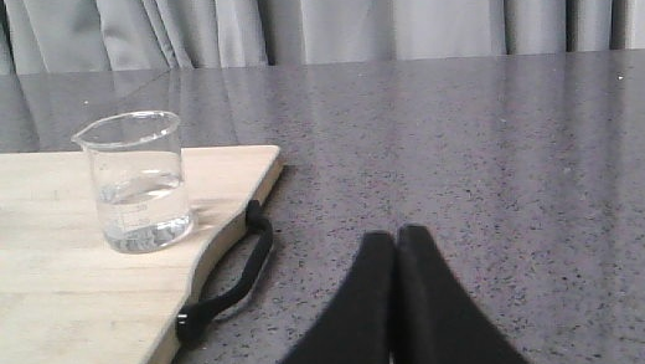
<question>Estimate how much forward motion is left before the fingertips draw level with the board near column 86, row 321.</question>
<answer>0.112 m.</answer>
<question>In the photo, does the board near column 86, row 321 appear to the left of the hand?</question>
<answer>Yes.</answer>
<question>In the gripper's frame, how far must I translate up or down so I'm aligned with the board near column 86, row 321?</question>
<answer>Down by 0.103 m.</answer>
